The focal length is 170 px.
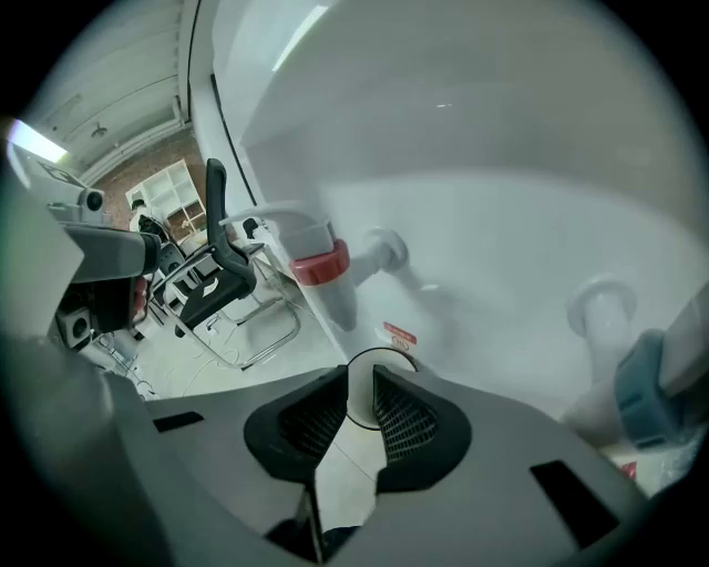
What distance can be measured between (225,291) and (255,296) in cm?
78.9

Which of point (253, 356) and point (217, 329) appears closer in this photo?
point (253, 356)

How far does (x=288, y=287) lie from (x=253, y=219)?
1.064 m

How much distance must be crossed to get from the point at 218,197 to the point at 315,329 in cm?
84.4

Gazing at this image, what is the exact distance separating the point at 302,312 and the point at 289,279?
447 millimetres

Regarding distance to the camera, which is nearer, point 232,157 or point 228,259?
point 228,259

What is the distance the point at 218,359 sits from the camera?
2.371ft

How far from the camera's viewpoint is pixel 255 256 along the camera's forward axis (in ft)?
3.939

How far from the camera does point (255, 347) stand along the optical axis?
0.956 meters

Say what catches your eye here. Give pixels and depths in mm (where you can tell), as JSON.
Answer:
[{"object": "white water dispenser", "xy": [476, 167]}, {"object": "black chair", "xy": [217, 277], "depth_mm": 800}, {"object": "blue tap", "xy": [647, 389]}, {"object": "white paper cup", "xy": [381, 359]}]

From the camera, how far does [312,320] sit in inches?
40.68

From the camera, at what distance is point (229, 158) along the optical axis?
134.7cm

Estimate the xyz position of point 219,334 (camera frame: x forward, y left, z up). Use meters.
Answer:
(1.116, 1.139, -0.409)

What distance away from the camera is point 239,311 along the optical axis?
126.1cm

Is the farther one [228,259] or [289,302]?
[289,302]

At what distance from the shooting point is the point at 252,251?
3.813ft

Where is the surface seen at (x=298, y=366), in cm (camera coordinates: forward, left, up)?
(80.1, 31.2, -42.4)

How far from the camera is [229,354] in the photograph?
3.082 feet
